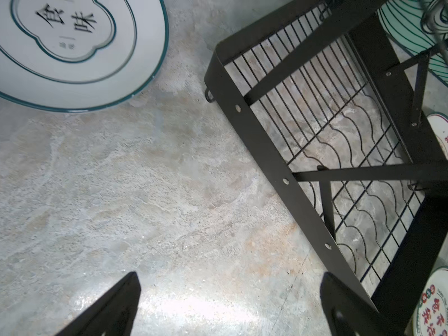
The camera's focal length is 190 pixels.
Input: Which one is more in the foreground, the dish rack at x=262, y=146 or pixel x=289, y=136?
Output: The dish rack at x=262, y=146.
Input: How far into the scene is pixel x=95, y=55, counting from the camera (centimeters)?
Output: 21.6 centimeters.
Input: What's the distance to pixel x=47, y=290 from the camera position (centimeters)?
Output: 18.5 centimeters.
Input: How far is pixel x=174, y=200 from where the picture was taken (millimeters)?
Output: 231 millimeters.
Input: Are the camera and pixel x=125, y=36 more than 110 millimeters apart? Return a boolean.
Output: True
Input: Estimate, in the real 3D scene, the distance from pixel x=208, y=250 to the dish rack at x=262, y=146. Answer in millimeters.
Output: 138 millimeters.
